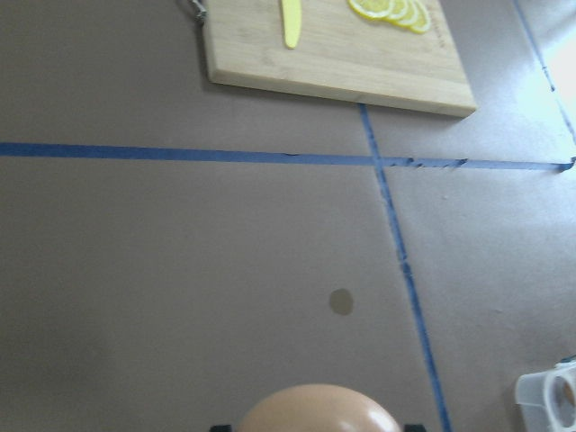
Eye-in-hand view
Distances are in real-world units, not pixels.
What's the as-the-crow-flies distance from the point at (211, 346) to the point at (465, 286)? Roughly is fine. Tell me briefly.
Approximately 26 cm.

what depth is the point at (211, 346) at
Roughly is fine. Tell me briefly.
Estimated at 29 cm.

What is the depth separation between the point at (57, 403) and the point at (468, 394), the farther of the two? Roughly is fine. Tell me briefly.
13 cm behind.

I'd like the distance from the camera to the point at (267, 279). Roughly is fine. Tell me briefly.
The point at (267, 279) sits about 32 cm away.

